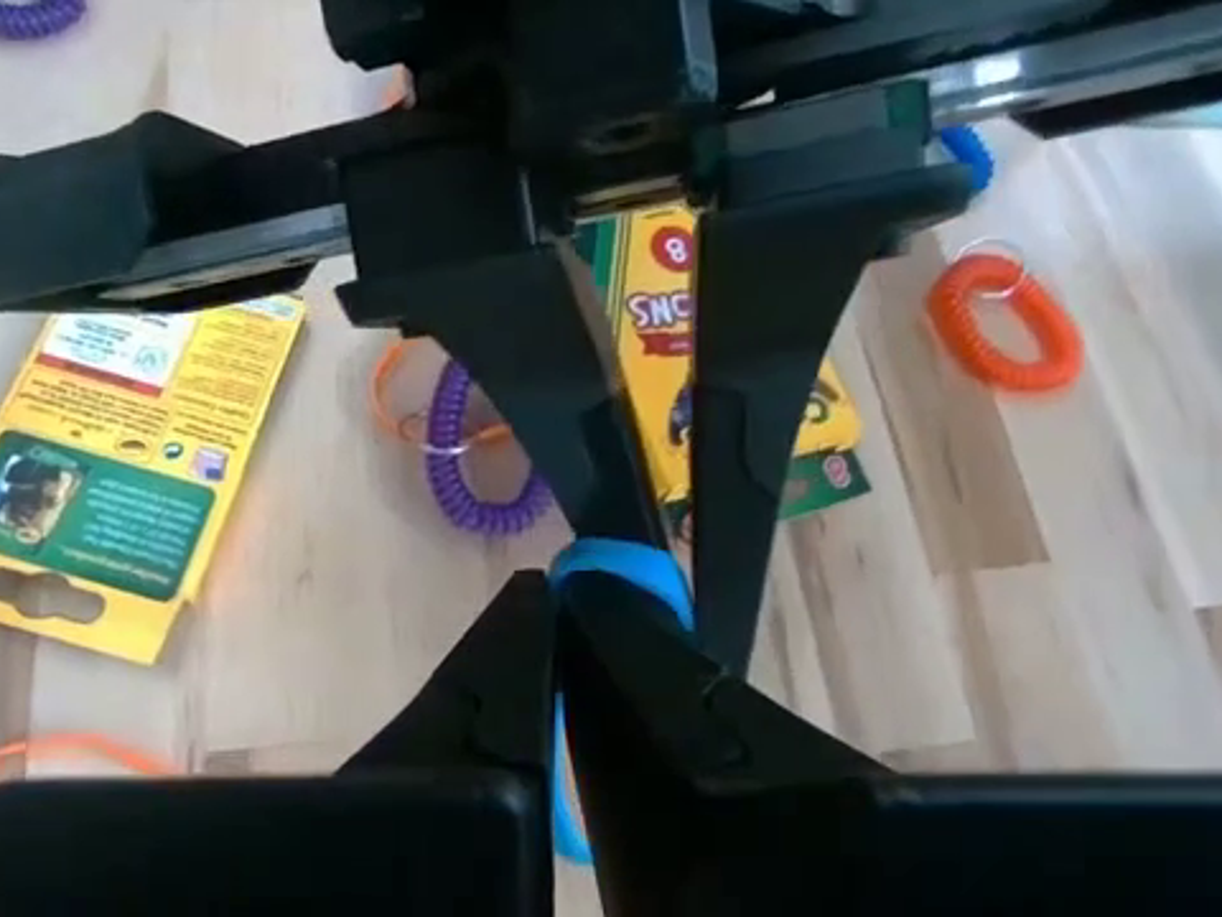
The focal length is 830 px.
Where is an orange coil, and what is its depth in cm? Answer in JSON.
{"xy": [986, 276], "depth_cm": 29.5}
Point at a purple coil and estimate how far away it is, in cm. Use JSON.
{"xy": [487, 518], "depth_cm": 24.0}
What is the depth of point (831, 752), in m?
0.06
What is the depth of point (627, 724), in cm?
7.1
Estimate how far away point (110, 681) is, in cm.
21.9
